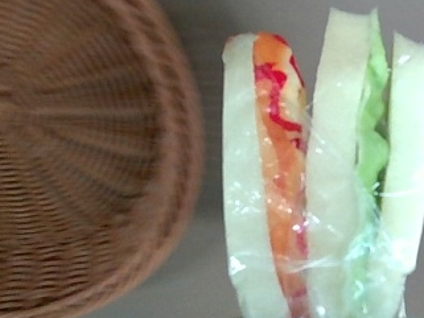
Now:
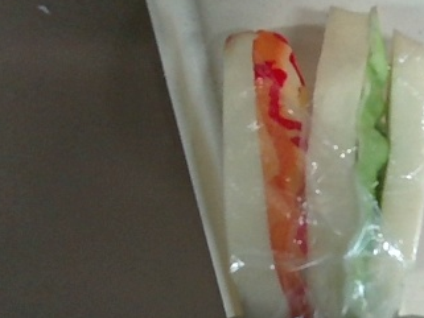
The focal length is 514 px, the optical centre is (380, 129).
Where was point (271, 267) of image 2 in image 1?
moved
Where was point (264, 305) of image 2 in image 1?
moved
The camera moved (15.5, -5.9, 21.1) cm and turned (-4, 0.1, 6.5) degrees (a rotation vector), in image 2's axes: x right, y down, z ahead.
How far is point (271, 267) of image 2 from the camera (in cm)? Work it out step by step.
Match in image 1: it moved, so can't triangulate
Estimated depth: about 10.9 cm
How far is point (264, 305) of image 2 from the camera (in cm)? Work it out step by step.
Match in image 1: it moved, so can't triangulate
Estimated depth: about 10.7 cm
